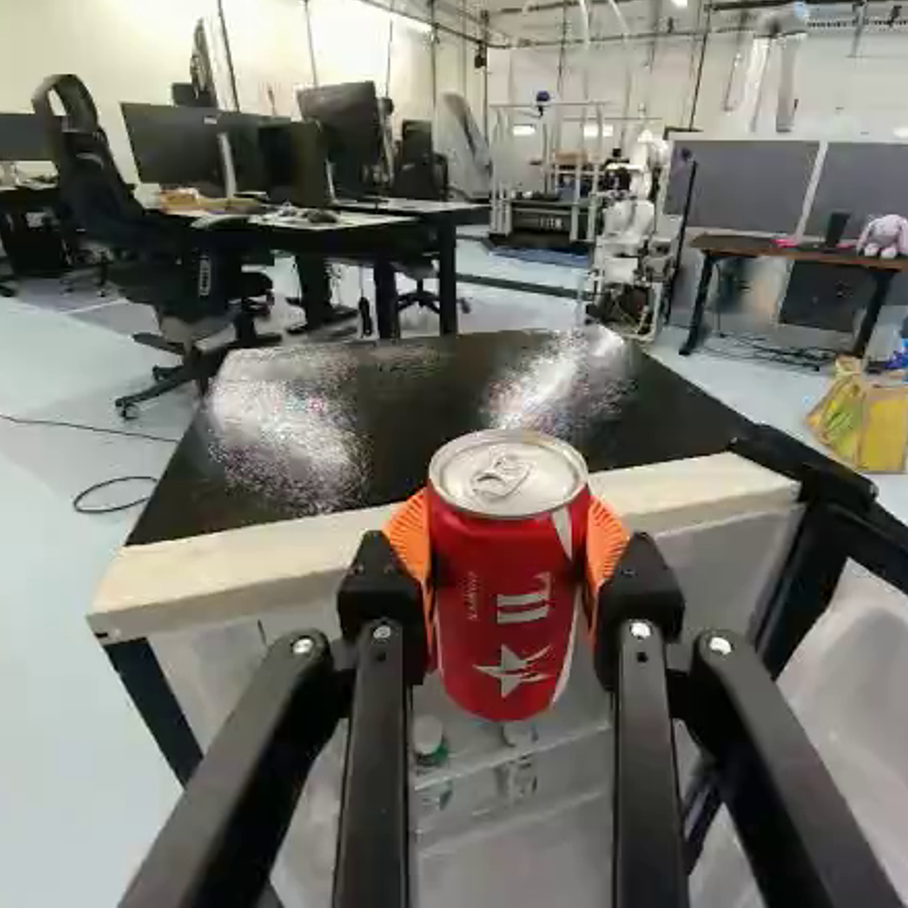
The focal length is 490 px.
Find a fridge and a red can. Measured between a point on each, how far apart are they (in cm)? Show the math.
Fridge: at (399, 409), depth ≈ 44.2 cm
Red can: at (508, 638), depth ≈ 17.0 cm
Offset in the image plane ≈ 13.4 cm
Depth offset = 44.2 − 17.0 = 27.2 cm
Total distance = √(offset in the image plane² + depth offset²) = √(13.4² + 27.2²) = 30.3 cm
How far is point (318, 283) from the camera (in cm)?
341.8
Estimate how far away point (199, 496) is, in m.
0.32
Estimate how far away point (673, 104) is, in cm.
639.4
